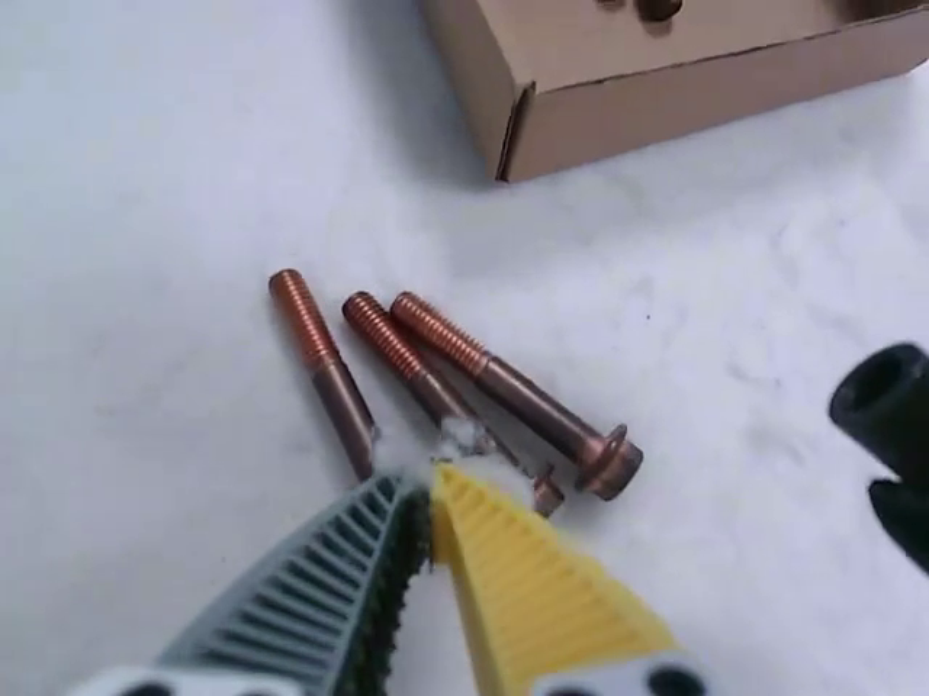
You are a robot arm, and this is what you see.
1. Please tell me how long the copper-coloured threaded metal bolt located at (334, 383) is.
5.6cm
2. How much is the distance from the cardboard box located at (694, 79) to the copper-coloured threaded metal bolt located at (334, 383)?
12.2cm
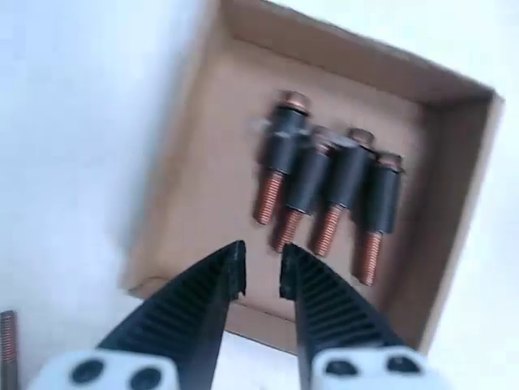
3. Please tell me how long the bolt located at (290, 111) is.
7.6cm
